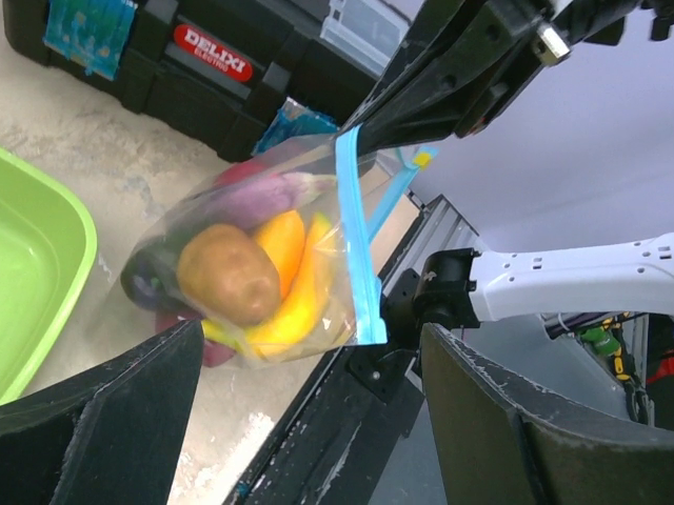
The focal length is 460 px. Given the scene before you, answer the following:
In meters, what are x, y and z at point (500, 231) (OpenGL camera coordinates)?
(0.285, 0.036, -0.793)

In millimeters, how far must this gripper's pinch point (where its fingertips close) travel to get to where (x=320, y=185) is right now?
135

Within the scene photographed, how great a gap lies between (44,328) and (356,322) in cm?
23.3

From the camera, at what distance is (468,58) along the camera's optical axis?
8.93 inches

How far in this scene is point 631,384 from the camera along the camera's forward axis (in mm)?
846

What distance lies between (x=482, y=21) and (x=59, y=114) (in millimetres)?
450

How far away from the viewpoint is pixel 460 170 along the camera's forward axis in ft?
2.49

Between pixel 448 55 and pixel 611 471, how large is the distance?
22.4 cm

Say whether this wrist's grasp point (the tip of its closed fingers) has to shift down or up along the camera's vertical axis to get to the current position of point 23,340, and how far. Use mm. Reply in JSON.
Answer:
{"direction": "down", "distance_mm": 46}

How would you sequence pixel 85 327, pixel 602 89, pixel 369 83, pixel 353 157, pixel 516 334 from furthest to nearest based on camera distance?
pixel 516 334
pixel 602 89
pixel 369 83
pixel 85 327
pixel 353 157

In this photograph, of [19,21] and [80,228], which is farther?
[19,21]

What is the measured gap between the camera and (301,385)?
1.627 ft

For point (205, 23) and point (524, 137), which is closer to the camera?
point (205, 23)

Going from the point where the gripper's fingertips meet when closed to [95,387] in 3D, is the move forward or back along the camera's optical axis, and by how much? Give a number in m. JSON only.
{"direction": "back", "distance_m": 0.061}

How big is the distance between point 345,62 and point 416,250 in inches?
13.21

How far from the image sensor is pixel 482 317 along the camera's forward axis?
47.7 centimetres

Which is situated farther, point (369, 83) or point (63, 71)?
point (63, 71)

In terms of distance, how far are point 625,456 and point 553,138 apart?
70.4cm

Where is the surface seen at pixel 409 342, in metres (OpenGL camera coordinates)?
(0.088, -0.110, -0.554)

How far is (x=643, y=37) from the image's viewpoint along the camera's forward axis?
54.2cm

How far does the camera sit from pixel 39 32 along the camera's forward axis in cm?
43.4

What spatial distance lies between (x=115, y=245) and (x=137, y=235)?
25 mm

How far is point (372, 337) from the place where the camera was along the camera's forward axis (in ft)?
0.82

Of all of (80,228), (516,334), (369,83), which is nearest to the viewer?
(80,228)

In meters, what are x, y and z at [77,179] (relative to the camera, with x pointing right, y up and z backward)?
(-0.264, 0.074, -0.456)

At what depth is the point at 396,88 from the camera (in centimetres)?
25.4

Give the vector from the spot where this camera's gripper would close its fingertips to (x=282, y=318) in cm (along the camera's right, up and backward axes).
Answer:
(-2.9, -2.1, -16.8)
